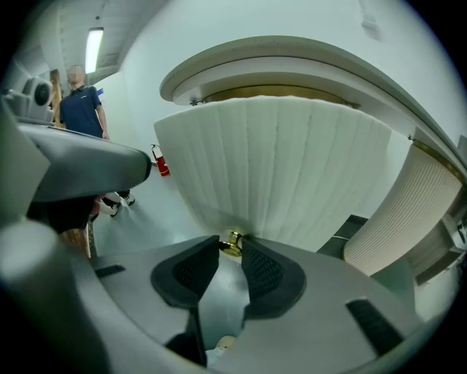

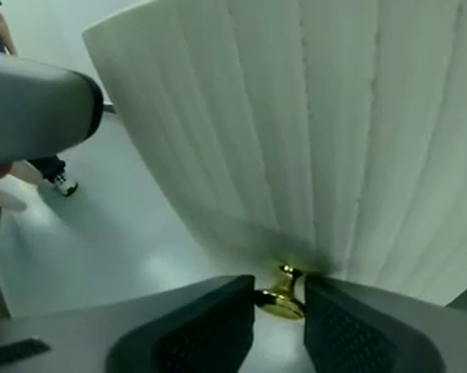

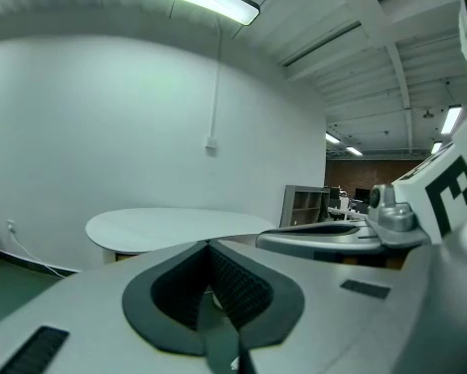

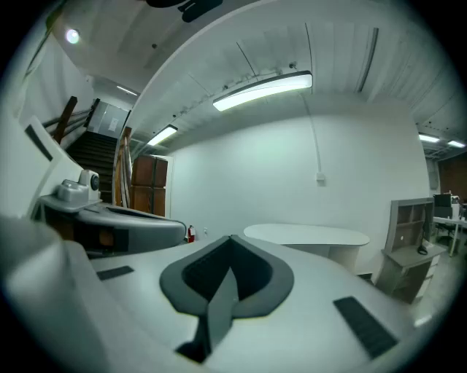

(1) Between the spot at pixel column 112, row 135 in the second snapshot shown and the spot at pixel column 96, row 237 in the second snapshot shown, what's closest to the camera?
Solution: the spot at pixel column 96, row 237 in the second snapshot shown
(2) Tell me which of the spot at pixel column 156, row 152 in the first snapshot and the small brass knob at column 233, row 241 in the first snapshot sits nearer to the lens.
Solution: the small brass knob at column 233, row 241 in the first snapshot
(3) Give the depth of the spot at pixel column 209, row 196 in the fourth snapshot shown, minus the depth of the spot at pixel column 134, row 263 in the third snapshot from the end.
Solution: 1051 millimetres
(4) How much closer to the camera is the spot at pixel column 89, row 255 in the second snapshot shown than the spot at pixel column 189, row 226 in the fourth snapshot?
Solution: 1244 millimetres
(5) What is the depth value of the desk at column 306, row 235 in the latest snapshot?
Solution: 807 millimetres
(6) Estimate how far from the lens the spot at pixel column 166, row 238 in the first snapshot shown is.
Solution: 691 millimetres
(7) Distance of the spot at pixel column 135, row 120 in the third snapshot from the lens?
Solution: 873 millimetres
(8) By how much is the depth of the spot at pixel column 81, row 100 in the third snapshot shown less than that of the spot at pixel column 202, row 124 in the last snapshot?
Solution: 1546 millimetres
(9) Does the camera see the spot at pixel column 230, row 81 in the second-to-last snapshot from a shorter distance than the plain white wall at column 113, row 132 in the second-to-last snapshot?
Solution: no
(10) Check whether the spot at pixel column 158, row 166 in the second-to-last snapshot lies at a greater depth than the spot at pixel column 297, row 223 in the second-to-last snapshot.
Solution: no
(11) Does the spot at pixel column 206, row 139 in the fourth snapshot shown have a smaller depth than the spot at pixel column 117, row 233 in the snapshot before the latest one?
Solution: no
